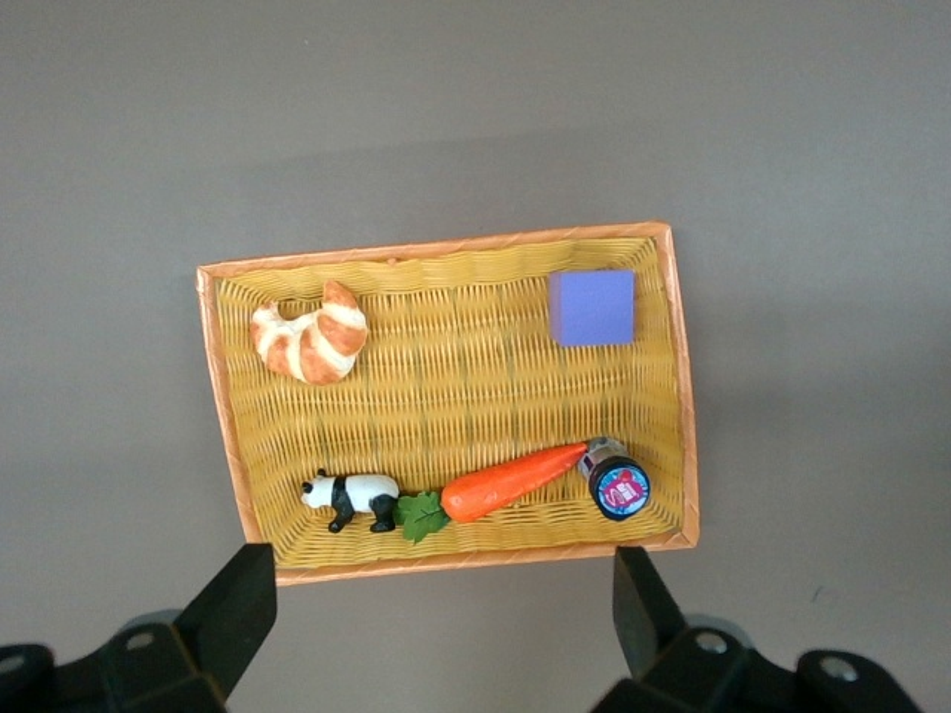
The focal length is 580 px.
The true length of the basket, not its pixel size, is 15.6 inches.
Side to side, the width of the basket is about 10.9 inches.
